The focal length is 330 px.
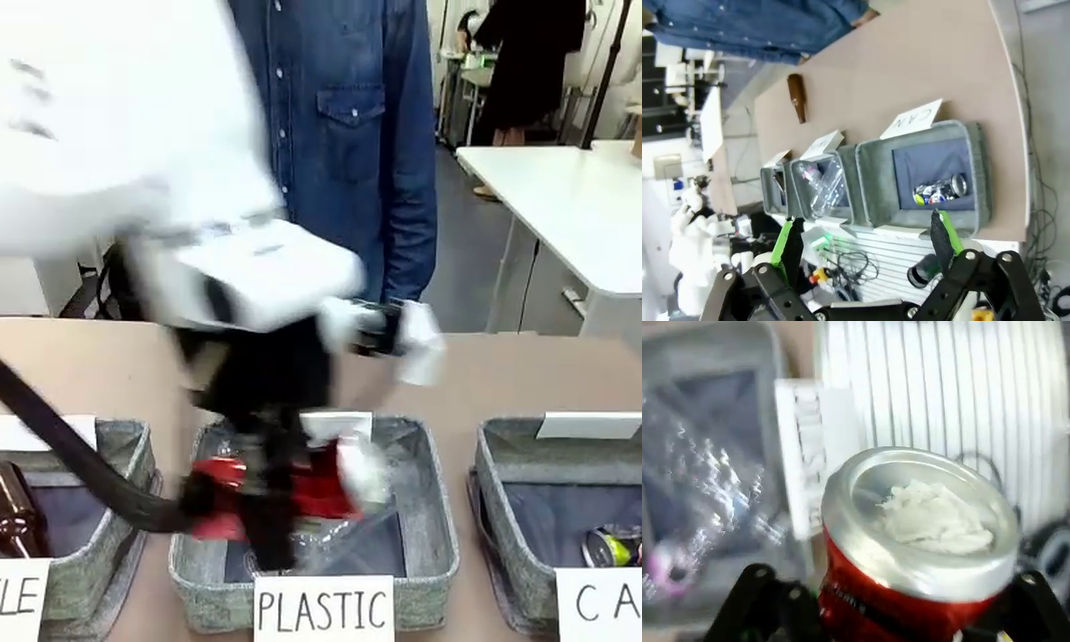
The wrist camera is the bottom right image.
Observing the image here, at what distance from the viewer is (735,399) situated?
13.53 inches

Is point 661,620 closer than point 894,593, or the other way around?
point 894,593

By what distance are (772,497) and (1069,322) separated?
64.4cm

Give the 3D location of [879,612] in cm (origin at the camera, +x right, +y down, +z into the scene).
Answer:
(0.6, 3.7, 8.7)

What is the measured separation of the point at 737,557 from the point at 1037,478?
0.542 m

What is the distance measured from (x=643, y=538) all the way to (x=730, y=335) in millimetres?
257

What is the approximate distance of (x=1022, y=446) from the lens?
55.4 cm

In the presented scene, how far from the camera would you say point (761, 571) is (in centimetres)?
11.7

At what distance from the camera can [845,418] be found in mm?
329

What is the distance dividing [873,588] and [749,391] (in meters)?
0.315

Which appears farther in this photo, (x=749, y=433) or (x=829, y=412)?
(x=749, y=433)

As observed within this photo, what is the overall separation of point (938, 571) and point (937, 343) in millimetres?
510

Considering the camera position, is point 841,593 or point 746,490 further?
point 746,490

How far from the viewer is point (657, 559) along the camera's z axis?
300mm

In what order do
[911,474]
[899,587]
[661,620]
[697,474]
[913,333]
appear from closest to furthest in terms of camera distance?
[899,587] < [911,474] < [661,620] < [697,474] < [913,333]

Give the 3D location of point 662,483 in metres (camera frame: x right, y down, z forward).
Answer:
(-0.231, 0.004, 0.344)

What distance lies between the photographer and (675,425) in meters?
0.339

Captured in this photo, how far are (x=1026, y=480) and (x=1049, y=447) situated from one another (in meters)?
0.085

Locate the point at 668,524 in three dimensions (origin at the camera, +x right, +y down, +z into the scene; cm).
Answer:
(-22.7, 5.3, 34.9)

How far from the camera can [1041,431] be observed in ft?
1.818

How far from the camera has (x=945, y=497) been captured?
4.42 inches

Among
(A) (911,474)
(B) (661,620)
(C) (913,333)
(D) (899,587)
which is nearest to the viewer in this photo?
(D) (899,587)

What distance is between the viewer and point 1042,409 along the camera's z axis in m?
0.547
